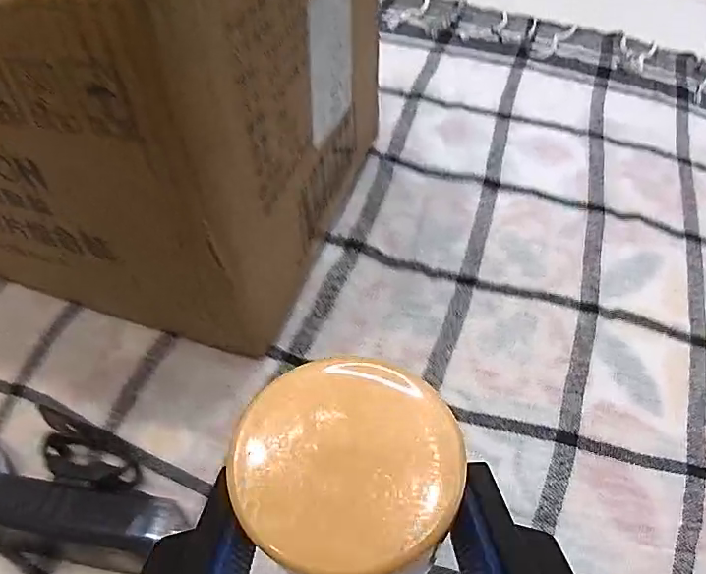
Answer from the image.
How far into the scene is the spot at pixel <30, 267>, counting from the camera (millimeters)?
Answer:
The depth is 232 millimeters.
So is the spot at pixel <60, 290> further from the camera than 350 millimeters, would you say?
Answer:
no
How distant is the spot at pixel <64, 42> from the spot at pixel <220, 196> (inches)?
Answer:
They're about 2 inches apart.
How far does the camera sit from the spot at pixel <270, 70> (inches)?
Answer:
About 7 inches from the camera.
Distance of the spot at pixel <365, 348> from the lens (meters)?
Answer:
Estimated at 0.23 meters.
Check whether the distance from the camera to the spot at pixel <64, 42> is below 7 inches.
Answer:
yes
